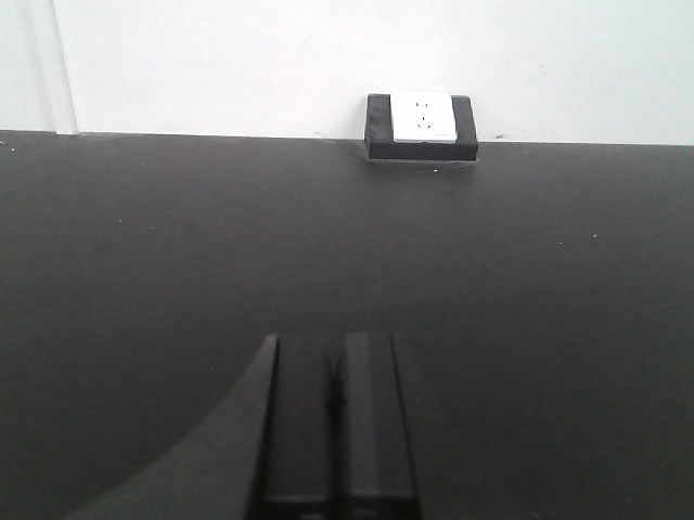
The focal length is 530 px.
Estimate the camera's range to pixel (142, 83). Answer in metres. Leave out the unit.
0.752
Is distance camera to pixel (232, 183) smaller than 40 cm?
no
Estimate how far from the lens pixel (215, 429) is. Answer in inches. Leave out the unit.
3.3
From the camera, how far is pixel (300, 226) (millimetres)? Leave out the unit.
542
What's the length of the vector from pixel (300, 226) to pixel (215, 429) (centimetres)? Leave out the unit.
46.0
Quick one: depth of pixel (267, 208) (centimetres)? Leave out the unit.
57.7
